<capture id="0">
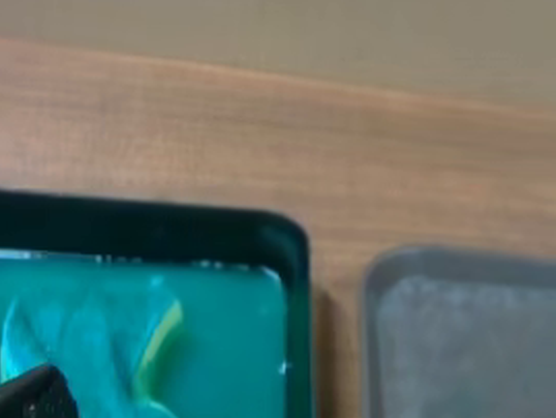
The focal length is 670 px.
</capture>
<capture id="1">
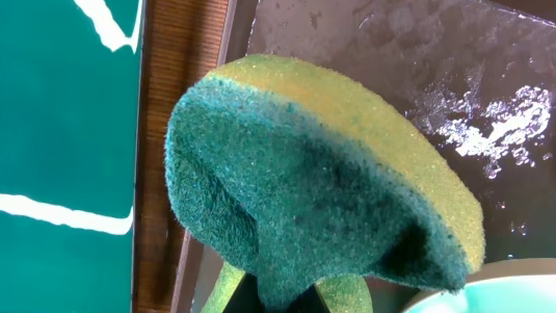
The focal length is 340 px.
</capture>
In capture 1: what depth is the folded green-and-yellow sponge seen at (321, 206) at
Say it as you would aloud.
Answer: Seven centimetres.
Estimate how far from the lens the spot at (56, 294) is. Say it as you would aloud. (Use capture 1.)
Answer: Twenty-one centimetres.
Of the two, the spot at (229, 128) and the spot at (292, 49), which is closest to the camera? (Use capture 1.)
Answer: The spot at (229, 128).
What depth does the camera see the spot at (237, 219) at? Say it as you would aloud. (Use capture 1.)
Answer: Eight centimetres.
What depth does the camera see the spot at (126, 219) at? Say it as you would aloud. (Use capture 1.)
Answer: Twenty centimetres.
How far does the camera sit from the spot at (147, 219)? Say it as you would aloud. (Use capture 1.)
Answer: Twenty centimetres.
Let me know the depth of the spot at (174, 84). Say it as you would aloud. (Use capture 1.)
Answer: Eighteen centimetres.
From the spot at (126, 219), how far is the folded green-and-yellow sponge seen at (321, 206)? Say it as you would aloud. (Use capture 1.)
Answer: Seventeen centimetres.
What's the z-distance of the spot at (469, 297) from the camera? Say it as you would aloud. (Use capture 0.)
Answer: Thirty-eight centimetres.
